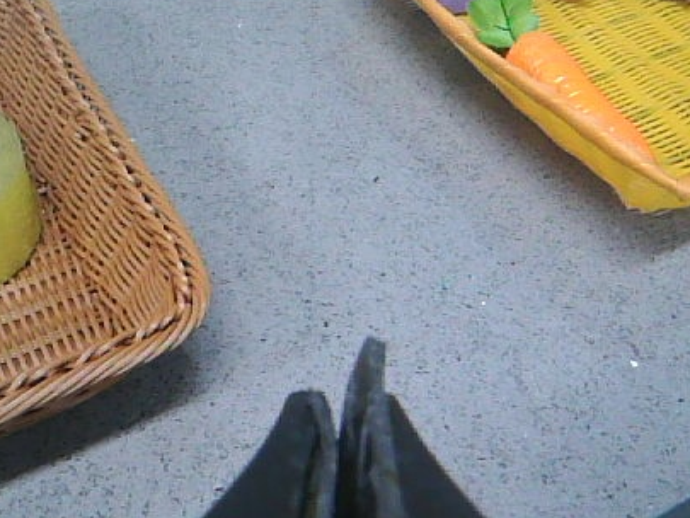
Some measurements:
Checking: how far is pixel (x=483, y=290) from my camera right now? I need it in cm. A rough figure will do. Roughly 45 cm.
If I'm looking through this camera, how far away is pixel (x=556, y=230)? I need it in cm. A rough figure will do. Its depth is about 48 cm.
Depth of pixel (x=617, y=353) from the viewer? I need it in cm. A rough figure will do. The camera is 42 cm from pixel (x=617, y=353).
